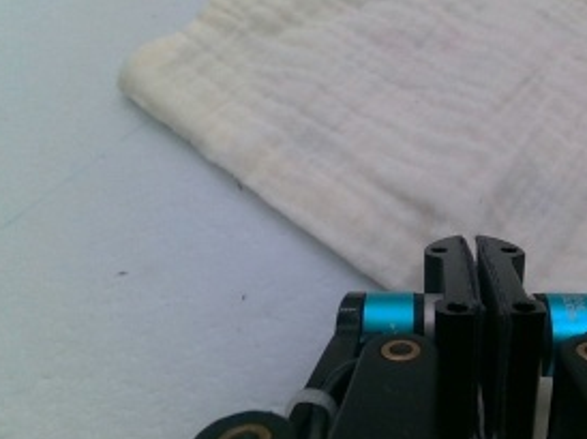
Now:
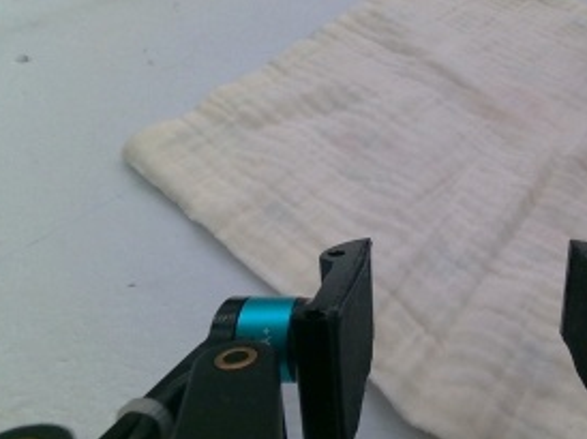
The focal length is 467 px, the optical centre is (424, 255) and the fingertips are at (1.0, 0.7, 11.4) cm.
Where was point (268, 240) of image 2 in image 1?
[309, 180]
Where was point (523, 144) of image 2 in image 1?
out of view
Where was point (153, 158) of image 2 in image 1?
[155, 85]
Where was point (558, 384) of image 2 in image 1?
out of view
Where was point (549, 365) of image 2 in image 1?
out of view
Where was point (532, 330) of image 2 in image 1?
out of view
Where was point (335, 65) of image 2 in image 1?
out of view
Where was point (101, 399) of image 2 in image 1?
[93, 428]
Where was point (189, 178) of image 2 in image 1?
[201, 108]
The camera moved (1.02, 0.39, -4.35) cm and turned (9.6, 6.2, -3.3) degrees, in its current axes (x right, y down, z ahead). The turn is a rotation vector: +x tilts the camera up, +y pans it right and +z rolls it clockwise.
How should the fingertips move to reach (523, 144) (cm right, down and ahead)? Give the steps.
Same point in image 1: out of view, so can't triangulate
Depth ≈ 22.5 cm
Right of the camera = (x - centre x) · depth / focal length = (523 - 424) · 22.5 / 467 = 4.8 cm
Down from the camera = (y - centre y) · depth / focal length = (144 - 255) · 22.5 / 467 = -5.3 cm
Offset = (right, down, depth) - fingertips = (4.8, -5.3, 22.5) - (1.0, 0.7, 11.4) = (3.8, -6.0, 11.1) cm
Is that point where the fingertips would close? no
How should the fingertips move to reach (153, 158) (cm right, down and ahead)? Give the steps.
Same point in image 1: (155, 85)
Lens distortion: small
With the camera's turn undone = (155, 85) rotated by (-9.6, -6.2, 3.3) degrees = (107, 144)
Parallax in x = 107 - 153 = -46 px
Pixels from centre = 107 - 424 = -317 px
Depth = (focal length · move right - pixels from centre · move ahead) / parallax = (467 · 1.02 - (-317) · (-4.35)) / (-46) = (476.34 - 1378.95) / (-46) = -902.61 / (-46) = 19.6 cm
Right of the camera = (x - centre x) · depth / focal length = (153 - 424) · 19.6 / 467 = -11.4 cm
Down from the camera = (y - centre y) · depth / focal length = (158 - 255) · 19.6 / 467 = -4.1 cm
Offset = (right, down, depth) - fingertips = (-11.4, -4.1, 19.6) - (1.0, 0.7, 11.4) = (-12.4, -4.8, 8.2) cm
Is that point where the fingertips would close? no
